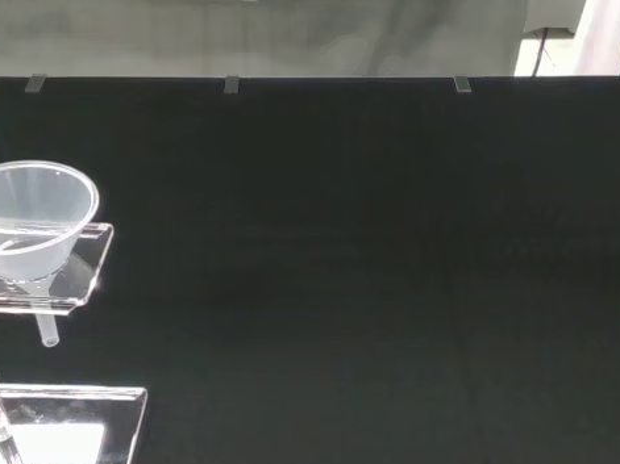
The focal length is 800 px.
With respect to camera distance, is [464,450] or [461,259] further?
[461,259]

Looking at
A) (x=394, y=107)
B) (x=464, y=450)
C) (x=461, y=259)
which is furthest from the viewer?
(x=394, y=107)

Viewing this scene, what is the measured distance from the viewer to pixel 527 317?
0.709 meters

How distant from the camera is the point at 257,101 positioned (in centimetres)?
100.6

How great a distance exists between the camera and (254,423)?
2.005 ft

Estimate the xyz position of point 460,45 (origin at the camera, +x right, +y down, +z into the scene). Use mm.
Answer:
(246, -306, 1330)

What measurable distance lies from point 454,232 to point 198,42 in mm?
645

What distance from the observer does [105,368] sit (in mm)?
655

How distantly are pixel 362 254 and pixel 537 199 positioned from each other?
0.213 m

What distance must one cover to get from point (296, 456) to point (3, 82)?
2.234ft

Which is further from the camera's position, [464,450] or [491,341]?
[491,341]

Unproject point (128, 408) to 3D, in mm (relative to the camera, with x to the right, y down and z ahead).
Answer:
(-140, 136, 620)

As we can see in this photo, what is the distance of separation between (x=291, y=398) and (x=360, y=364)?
2.65 inches

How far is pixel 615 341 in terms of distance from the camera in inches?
27.04

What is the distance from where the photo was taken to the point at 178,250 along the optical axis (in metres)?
0.776

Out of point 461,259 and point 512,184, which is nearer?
point 461,259

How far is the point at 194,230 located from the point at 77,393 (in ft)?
0.730

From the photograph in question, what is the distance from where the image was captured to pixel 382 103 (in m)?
1.008

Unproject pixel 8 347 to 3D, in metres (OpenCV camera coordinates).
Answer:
(-0.250, 0.097, 0.672)

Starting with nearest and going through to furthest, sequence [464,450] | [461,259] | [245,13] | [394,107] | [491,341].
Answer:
[464,450] → [491,341] → [461,259] → [394,107] → [245,13]

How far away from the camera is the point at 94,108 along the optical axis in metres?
0.985

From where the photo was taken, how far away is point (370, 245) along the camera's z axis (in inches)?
30.92

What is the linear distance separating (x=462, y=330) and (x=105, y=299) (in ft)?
1.039
